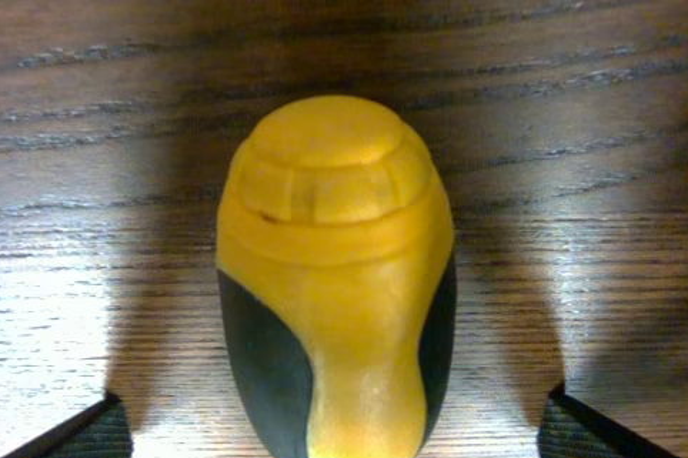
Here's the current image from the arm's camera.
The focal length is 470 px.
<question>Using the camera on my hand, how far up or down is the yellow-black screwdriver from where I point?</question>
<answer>5.3 centimetres up</answer>
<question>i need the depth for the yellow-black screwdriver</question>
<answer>approx. 5.0 centimetres</answer>
